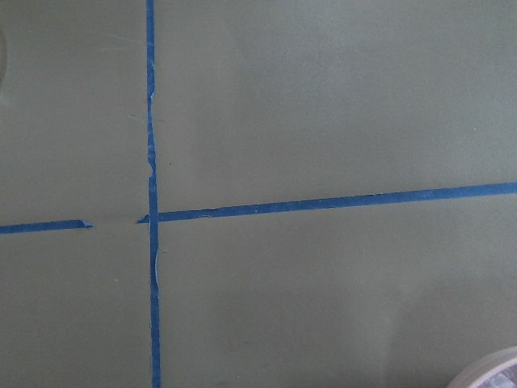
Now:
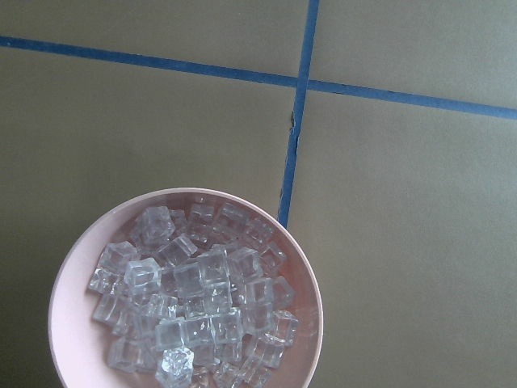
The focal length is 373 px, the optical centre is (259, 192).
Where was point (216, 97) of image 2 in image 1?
[475, 218]
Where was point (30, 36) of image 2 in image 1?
[273, 200]
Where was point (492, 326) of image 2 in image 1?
out of view
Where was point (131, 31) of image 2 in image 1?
[368, 172]
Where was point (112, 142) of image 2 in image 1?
[376, 286]
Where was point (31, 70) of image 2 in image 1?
[281, 231]
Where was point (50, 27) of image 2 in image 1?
[290, 186]
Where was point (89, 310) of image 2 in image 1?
out of view
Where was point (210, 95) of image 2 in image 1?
[468, 218]
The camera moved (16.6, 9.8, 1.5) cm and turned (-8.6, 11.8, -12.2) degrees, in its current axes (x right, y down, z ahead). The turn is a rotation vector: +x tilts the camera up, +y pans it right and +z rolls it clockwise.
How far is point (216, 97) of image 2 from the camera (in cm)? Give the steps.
Match in image 1: (475, 218)
Lens distortion: small
Without the rotation = (475, 218) rotated by (8.6, -11.8, 12.2) degrees = (378, 196)
Shift in x = 378 - 216 = 162 px
Pixels from centre = 378 - 259 = 119 px
Depth = (focal length * move right - pixels from centre * move ahead) / shift = (373 * 16.6 - 119 * 1.5) / 162 = (6191.8 - 178.5) / 162 = 6013.3 / 162 = 37.1 cm
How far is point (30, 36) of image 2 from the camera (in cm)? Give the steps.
Match in image 1: (273, 200)
Lens distortion: small
Without the rotation = (273, 200) rotated by (8.6, -11.8, 12.2) degrees = (200, 138)
Shift in x = 200 - 30 = 170 px
Pixels from centre = 200 - 259 = -59 px
Depth = (focal length * move right - pixels from centre * move ahead) / shift = (373 * 16.6 - (-59) * 1.5) / 170 = (6191.8 - (-88.5)) / 170 = 6280.3 / 170 = 36.9 cm
